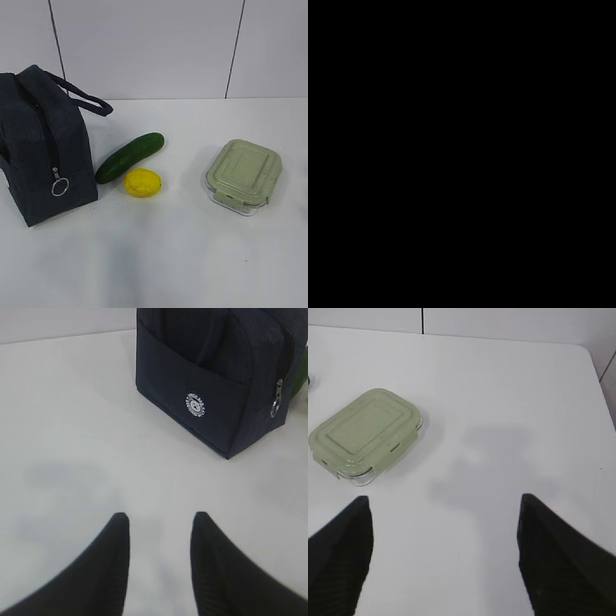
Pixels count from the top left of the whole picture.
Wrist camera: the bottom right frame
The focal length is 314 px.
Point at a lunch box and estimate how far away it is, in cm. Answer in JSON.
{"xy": [366, 433], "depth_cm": 41.6}
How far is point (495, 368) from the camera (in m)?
0.594
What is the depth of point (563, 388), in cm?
56.7
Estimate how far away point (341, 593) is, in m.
0.087
